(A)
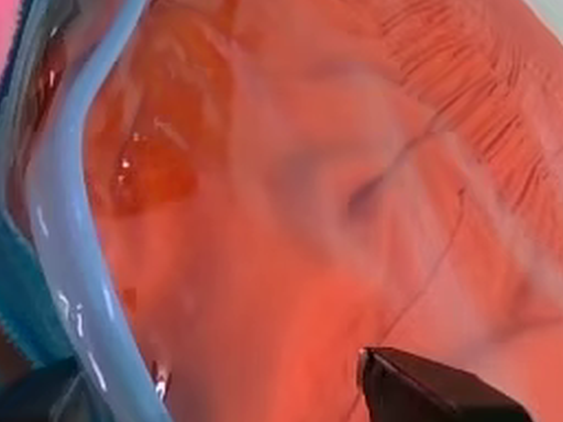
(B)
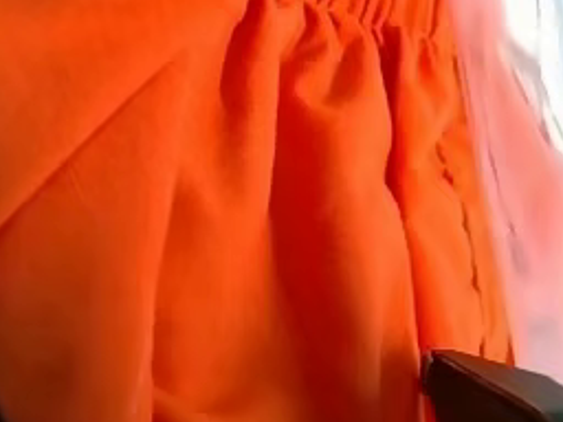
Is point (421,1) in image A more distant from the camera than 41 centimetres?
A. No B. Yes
A

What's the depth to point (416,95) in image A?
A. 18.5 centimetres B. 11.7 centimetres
A

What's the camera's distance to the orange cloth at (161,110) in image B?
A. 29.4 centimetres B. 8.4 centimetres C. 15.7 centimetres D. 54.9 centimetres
B

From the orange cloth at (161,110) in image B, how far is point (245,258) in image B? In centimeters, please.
2.0 centimetres

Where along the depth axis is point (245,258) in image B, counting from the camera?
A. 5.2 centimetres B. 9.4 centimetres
B

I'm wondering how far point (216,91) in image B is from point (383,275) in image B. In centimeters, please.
2.9 centimetres

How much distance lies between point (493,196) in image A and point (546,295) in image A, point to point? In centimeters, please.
2.6 centimetres

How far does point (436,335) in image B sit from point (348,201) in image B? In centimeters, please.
2.3 centimetres

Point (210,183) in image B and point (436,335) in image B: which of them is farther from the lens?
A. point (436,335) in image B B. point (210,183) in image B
A

